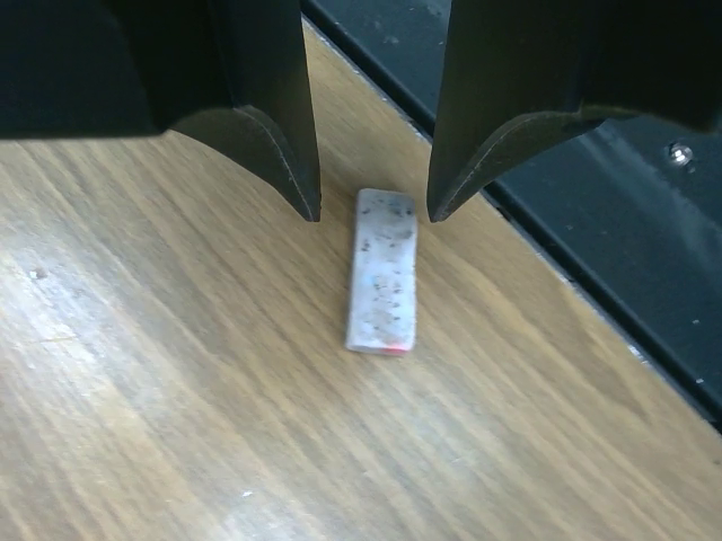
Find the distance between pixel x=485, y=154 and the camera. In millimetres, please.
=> 91
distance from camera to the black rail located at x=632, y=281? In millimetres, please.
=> 171
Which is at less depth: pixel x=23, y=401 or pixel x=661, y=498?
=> pixel x=23, y=401
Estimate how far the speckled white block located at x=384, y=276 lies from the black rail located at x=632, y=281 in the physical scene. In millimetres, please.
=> 103
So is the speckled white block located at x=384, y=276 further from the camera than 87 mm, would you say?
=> yes
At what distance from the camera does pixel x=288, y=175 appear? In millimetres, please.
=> 101
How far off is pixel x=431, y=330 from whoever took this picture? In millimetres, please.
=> 150
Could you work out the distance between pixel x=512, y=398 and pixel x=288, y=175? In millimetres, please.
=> 104
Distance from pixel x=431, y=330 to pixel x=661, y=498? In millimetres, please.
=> 93
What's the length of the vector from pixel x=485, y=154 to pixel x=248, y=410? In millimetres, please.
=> 97
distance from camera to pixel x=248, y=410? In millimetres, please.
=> 131
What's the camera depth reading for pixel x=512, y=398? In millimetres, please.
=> 147
